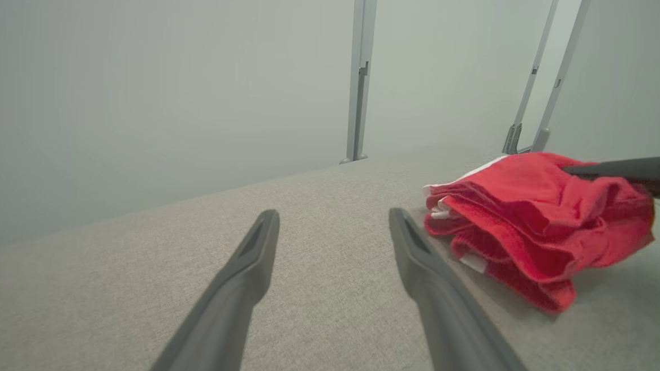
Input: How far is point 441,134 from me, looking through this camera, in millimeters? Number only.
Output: 1023
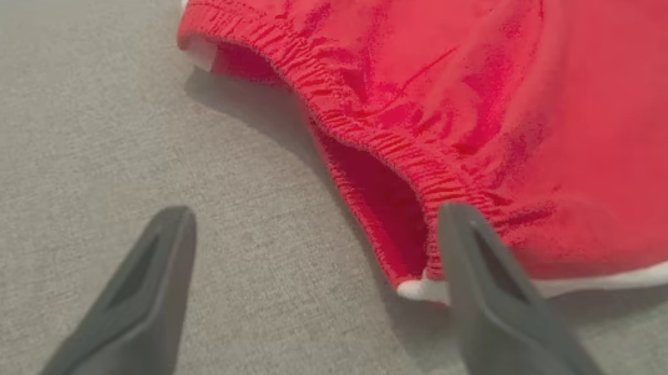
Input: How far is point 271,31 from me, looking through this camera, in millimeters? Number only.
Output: 235
